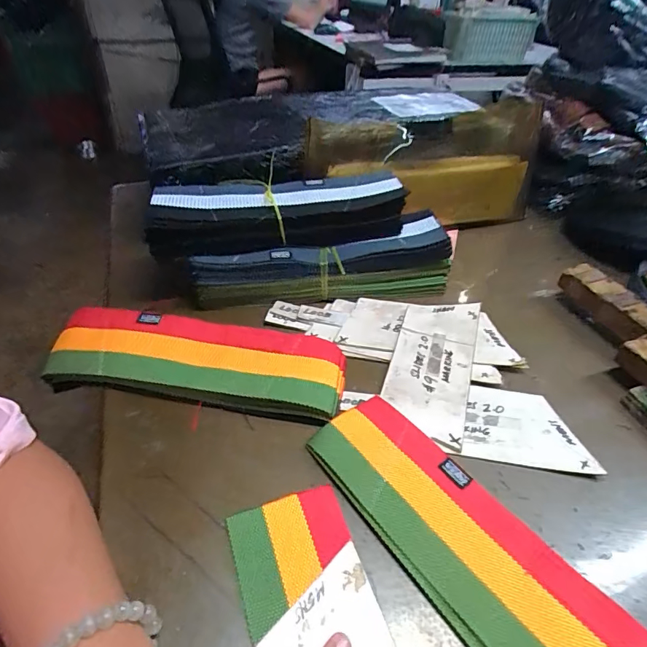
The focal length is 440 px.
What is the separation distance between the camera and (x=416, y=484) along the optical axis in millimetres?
322

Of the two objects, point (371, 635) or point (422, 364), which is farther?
point (422, 364)

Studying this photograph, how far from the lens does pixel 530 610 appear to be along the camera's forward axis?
0.264 m

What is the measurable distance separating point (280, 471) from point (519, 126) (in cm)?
56.6

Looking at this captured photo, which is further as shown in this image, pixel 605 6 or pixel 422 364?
pixel 605 6

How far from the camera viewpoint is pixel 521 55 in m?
1.507

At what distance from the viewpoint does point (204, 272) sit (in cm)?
46.2

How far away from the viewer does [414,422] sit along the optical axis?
37.2 centimetres

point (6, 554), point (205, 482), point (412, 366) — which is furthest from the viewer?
point (412, 366)

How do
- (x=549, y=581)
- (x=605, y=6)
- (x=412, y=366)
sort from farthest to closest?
(x=605, y=6) → (x=412, y=366) → (x=549, y=581)

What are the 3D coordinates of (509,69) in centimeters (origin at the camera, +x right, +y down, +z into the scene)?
(66.8, -91.1, 156.7)

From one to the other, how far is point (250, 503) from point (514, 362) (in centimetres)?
28.0

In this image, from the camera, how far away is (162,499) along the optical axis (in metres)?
0.325

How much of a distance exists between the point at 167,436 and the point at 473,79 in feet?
5.393

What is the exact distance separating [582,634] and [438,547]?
89 millimetres

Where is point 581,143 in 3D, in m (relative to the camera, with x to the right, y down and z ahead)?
(0.354, -0.247, 0.600)

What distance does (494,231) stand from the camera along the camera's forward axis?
26.09 inches

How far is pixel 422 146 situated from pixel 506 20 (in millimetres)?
1184

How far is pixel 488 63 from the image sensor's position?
149.8cm

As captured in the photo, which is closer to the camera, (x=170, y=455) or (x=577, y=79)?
(x=170, y=455)

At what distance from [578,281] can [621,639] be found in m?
0.340

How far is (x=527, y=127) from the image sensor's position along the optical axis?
61.6 centimetres

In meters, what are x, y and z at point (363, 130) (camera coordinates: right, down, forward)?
(0.052, -0.249, 0.562)
